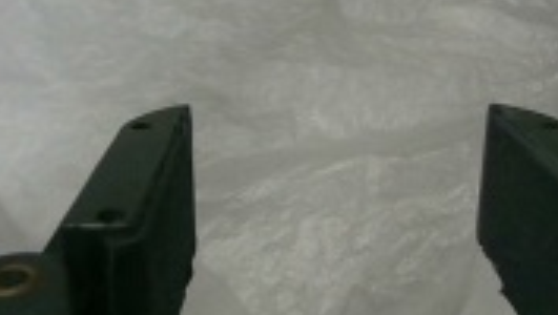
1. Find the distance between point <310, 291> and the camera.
0.165 metres.
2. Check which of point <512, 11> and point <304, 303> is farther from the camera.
Point <512, 11> lies farther out.
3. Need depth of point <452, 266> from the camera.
Point <452, 266> sits about 0.165 metres away.
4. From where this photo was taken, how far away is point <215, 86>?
Estimated at 0.192 metres.
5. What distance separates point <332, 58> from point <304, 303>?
Around 0.069 metres, point to point.
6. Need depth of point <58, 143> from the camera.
Around 0.187 metres.
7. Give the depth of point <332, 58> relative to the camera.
I'd estimate 0.193 metres.
